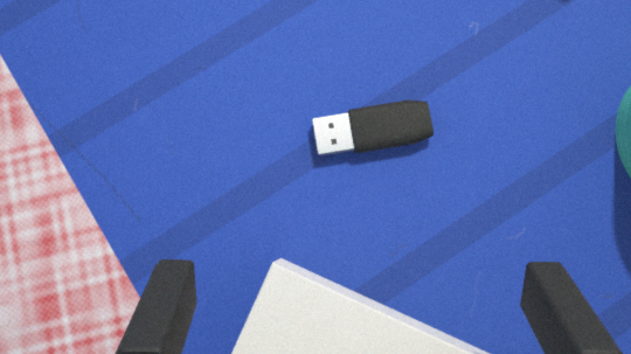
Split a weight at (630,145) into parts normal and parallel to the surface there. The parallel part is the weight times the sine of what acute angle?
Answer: About 89 deg.
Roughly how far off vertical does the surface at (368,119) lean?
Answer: About 89 deg.
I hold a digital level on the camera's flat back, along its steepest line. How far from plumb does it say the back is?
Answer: About 84 deg.
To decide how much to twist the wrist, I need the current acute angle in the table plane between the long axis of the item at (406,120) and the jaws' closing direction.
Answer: About 10 deg.
